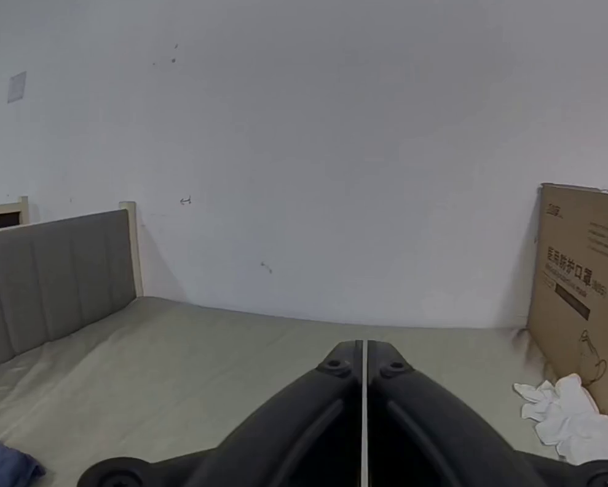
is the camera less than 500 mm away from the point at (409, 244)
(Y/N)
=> N
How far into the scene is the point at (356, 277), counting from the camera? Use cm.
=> Estimated at 117.0 cm.
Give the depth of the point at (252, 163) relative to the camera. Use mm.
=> It's roughly 1191 mm from the lens.
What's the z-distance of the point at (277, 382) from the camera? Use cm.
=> Looks like 83.8 cm.
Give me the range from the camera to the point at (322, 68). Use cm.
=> It's 105.8 cm away.
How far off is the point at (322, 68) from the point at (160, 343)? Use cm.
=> Approximately 101.2 cm.
